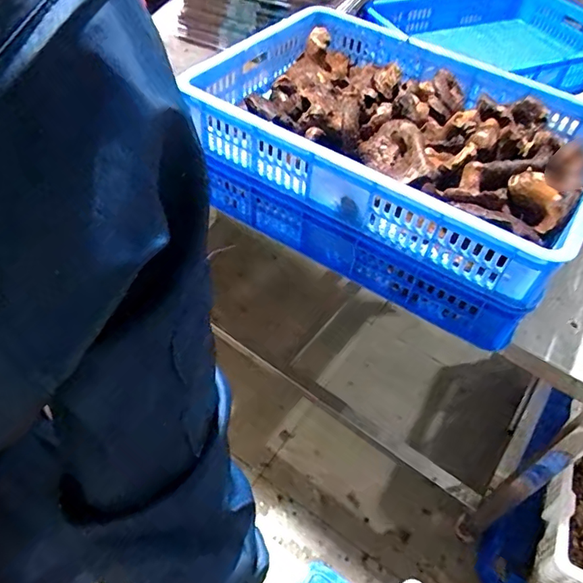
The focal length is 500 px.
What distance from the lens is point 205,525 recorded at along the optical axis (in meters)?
0.333

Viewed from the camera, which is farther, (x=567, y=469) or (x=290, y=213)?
(x=567, y=469)

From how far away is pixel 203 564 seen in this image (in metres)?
0.346

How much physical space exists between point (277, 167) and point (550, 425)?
88.9 centimetres

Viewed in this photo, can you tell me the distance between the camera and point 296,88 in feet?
2.671

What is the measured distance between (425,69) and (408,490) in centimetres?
97.2

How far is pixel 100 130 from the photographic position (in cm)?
15.8

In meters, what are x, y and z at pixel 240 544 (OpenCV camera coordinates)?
(-0.036, 0.180, 0.362)

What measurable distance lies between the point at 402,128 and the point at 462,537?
95.9 centimetres

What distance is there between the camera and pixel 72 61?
5.93 inches

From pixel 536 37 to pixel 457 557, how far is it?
4.864 feet

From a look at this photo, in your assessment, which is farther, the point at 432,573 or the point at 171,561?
the point at 432,573

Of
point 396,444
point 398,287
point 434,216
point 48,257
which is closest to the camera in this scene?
point 48,257

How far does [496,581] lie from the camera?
1.110 metres

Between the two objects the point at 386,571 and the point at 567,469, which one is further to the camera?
the point at 386,571

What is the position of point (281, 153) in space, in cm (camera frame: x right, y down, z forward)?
(-1.4, -19.5, 69.1)

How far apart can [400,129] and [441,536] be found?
3.161 ft

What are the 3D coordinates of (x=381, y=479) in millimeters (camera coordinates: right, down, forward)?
(228, 476, 1267)

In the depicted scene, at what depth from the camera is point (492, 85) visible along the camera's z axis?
83.0cm

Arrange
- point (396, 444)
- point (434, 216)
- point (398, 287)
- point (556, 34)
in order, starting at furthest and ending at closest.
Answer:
1. point (556, 34)
2. point (396, 444)
3. point (398, 287)
4. point (434, 216)

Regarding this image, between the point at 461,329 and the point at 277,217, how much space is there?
12.75 inches

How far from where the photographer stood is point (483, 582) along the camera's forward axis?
113.5cm

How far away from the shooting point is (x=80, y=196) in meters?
0.162
